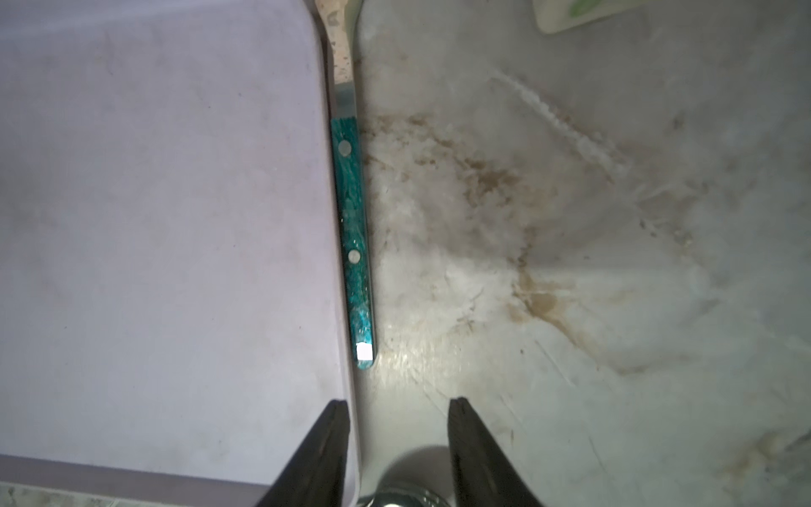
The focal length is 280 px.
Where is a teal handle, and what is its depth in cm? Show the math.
Pixel: (347, 159)
Edge pixels: (344, 117), (365, 369)
Apparent span = sqrt((365 - 344)^2 + (369 - 117)^2) = 253 px
True span ≈ 11.6 cm
Distance from the camera = focal length * true span / apparent span = 280 * 11.6 / 253 = 12.8 cm
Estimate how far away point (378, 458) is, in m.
0.17
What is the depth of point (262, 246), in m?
0.15
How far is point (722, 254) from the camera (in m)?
0.12
